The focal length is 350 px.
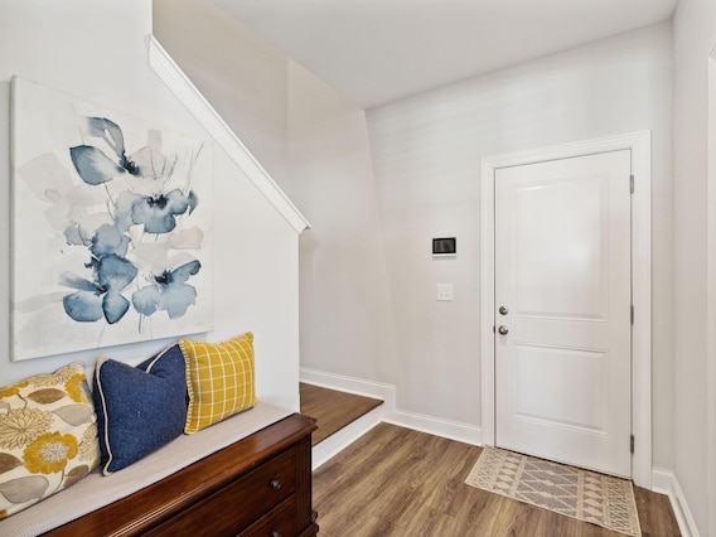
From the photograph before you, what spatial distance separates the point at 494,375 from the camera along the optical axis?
98.4 inches

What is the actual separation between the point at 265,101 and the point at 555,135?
8.50 feet

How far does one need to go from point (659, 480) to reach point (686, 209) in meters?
1.54

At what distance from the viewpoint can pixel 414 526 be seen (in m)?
1.81

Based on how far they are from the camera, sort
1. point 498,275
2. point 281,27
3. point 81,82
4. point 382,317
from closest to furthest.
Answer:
point 81,82 → point 281,27 → point 498,275 → point 382,317

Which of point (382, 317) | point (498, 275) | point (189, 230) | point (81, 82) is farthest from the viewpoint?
point (382, 317)

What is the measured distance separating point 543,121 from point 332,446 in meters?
2.65

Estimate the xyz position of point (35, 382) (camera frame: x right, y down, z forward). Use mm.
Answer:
(-1000, 356, 1160)

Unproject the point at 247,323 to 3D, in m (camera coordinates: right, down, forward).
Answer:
(-0.57, 0.29, 1.89)

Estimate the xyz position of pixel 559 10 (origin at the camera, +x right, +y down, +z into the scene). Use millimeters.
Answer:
(1092, -1396, 1863)

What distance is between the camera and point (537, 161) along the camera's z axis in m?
2.31

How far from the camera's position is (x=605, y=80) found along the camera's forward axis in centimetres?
209

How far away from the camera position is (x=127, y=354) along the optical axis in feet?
4.81

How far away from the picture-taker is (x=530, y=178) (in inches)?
92.3

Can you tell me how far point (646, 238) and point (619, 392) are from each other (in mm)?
936

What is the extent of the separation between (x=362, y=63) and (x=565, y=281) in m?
1.97

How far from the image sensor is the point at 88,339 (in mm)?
1325

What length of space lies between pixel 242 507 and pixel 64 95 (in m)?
1.57

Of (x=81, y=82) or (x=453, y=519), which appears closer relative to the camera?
(x=81, y=82)

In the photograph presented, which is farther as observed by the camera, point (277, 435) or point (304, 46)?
point (304, 46)

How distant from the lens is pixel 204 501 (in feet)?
3.86

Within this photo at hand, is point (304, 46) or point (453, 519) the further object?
point (304, 46)

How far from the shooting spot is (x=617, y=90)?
206 centimetres
